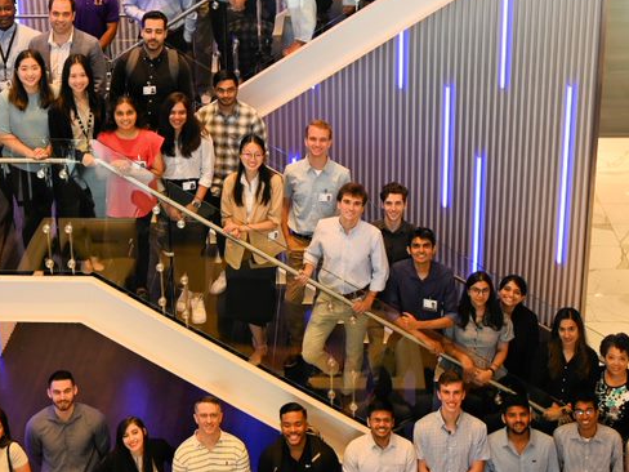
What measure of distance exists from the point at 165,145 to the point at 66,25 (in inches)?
41.9

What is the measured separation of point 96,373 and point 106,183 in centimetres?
370

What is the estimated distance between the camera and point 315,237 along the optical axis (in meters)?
7.92

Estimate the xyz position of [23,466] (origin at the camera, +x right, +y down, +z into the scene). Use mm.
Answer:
(-1771, 1391, 7499)

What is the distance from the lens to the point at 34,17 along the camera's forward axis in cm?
1065

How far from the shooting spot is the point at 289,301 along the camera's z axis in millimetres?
7696

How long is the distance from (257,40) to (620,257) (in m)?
5.54

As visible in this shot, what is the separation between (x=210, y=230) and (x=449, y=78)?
4320 millimetres

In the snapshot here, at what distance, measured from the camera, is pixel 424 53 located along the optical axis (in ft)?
36.4

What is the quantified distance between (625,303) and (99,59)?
19.9 feet

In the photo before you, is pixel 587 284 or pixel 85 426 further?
pixel 587 284

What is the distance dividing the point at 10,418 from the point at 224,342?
124 inches

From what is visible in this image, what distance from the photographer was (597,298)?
1219 cm

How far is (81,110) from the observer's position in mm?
7863

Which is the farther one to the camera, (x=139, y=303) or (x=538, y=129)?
(x=538, y=129)

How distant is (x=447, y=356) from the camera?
7566 millimetres

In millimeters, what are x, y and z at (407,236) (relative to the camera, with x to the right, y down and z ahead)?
(632, -2, 8354)

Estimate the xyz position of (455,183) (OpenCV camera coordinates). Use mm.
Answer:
(1324, -498, 11536)

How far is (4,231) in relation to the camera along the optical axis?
7.57 m

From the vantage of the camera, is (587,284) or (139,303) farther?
(587,284)

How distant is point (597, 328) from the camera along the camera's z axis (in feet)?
38.2
